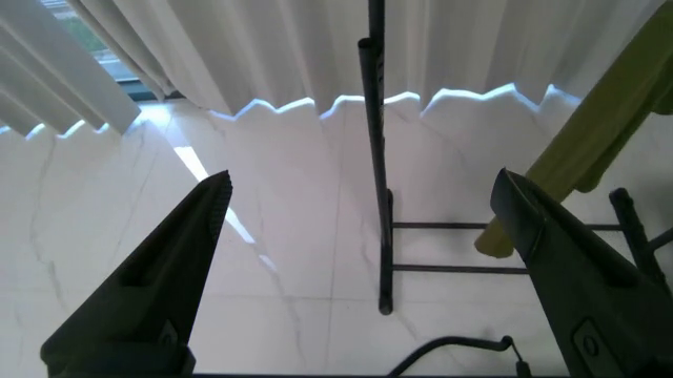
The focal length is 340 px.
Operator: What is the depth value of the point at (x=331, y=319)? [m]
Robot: 1.00
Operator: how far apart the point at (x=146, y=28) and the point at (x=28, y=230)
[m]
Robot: 0.93
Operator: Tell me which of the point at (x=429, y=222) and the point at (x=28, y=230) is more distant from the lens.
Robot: point at (x=28, y=230)
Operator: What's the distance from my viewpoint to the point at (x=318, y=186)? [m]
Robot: 1.25
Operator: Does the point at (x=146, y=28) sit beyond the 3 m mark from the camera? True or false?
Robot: false
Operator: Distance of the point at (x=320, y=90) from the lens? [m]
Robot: 1.36
